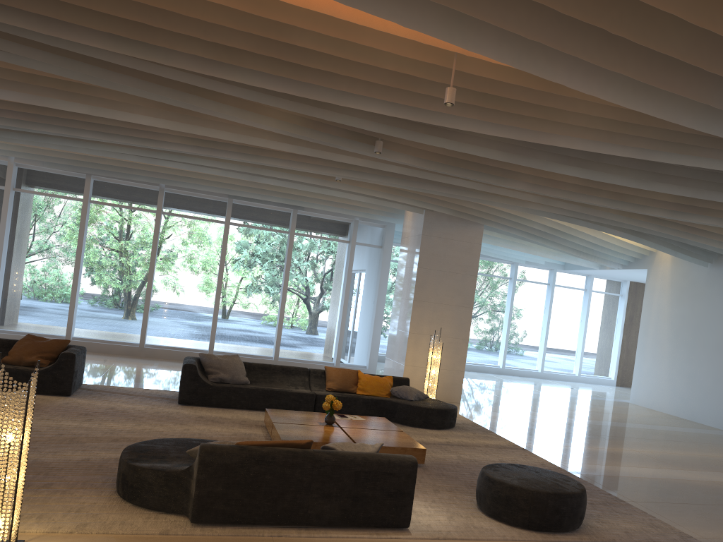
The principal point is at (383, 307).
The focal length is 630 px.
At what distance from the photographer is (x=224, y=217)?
1337 cm

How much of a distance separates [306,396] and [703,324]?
32.5ft

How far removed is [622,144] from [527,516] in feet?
11.8

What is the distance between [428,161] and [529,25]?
3807 mm

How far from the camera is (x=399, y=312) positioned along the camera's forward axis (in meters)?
12.5

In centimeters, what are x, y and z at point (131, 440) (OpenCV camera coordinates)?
(-260, 138, 648)

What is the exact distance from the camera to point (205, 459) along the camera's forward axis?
4434 millimetres

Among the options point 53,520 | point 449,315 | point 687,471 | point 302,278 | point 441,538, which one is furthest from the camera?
point 302,278

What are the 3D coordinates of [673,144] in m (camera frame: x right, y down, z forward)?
(2.83, -1.59, 6.10)

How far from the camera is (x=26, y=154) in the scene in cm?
1192

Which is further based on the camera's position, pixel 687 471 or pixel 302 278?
pixel 302 278

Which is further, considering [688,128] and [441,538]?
[688,128]

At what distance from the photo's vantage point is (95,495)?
15.8 feet

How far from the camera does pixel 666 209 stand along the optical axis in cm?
892

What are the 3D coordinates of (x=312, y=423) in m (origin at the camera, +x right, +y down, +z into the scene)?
(-0.84, 1.38, 7.42)

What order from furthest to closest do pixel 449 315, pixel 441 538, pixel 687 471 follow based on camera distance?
1. pixel 449 315
2. pixel 687 471
3. pixel 441 538

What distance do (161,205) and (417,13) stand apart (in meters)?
10.0

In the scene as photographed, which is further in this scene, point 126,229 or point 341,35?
point 126,229

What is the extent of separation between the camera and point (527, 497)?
5.28 m

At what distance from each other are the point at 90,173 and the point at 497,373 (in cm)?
1260

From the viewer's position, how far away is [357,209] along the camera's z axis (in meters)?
13.1

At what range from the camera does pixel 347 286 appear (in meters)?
14.0

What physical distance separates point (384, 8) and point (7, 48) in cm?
366
